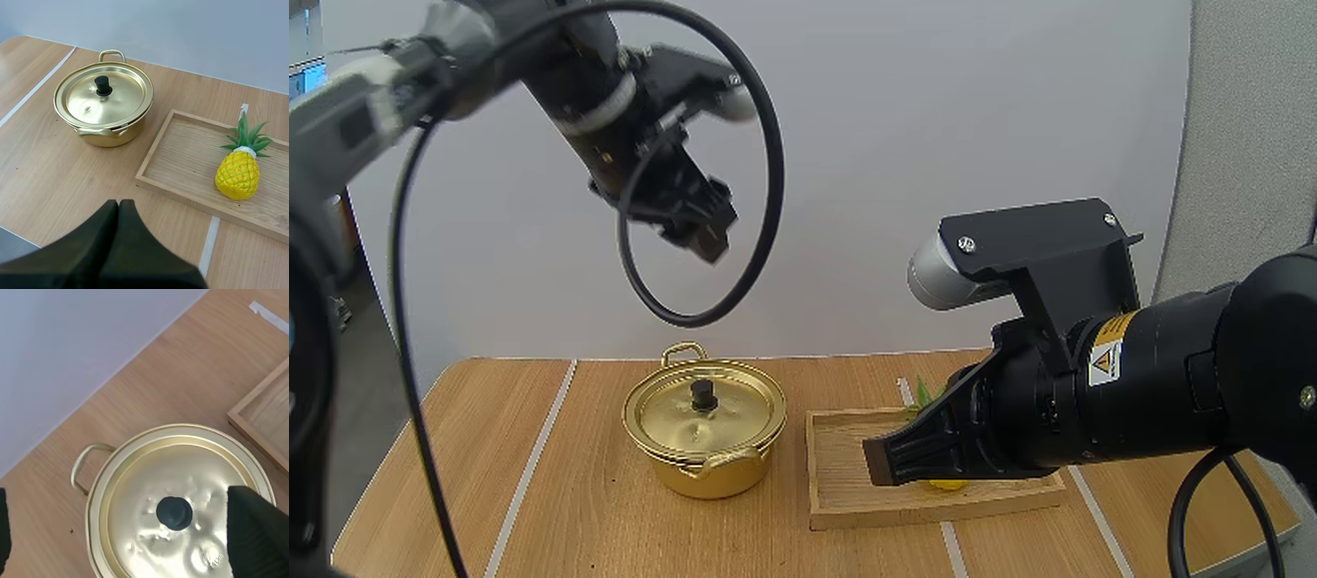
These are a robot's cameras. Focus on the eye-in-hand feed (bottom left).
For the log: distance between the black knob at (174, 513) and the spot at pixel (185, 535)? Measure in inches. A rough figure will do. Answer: 1 inch
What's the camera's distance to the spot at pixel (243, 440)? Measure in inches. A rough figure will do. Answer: 16 inches
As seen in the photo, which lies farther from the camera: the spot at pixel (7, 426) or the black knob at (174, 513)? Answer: the spot at pixel (7, 426)
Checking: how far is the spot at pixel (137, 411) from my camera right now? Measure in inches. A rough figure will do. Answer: 18 inches
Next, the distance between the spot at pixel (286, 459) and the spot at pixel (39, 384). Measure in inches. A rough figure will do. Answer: 11 inches
